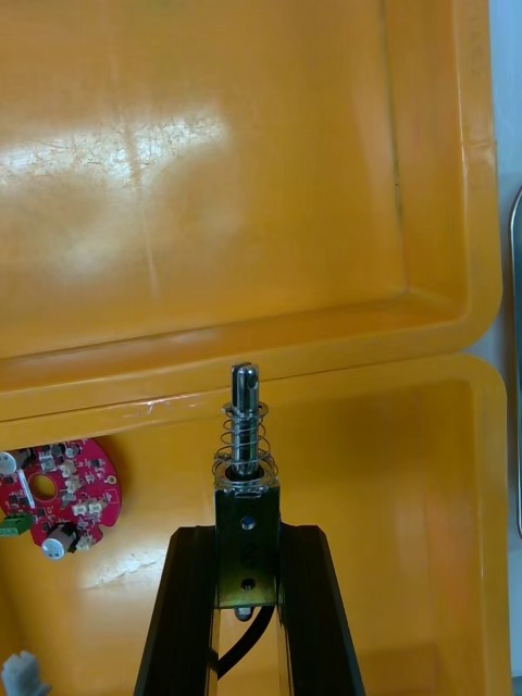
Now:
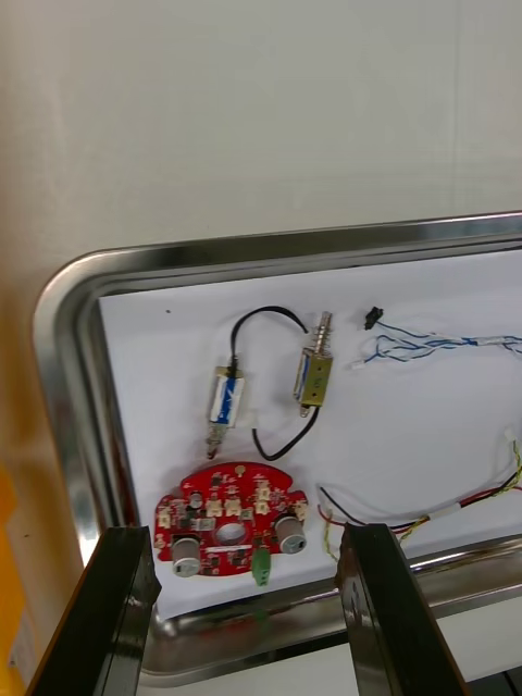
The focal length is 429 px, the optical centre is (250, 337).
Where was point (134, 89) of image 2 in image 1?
out of view
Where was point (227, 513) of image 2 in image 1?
out of view
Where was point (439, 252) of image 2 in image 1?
out of view
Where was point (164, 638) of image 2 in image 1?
out of view
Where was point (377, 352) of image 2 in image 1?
out of view
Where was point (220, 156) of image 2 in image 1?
out of view
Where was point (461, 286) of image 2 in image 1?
out of view
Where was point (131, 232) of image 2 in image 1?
out of view
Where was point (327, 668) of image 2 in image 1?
out of view
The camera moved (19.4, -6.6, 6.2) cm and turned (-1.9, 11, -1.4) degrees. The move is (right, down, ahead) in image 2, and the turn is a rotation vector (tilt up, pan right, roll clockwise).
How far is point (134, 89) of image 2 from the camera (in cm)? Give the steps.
Same point in image 1: out of view, so can't triangulate
Estimated depth ≈ 20.0 cm
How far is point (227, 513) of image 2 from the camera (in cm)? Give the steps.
Same point in image 1: out of view, so can't triangulate
Estimated depth ≈ 24.3 cm
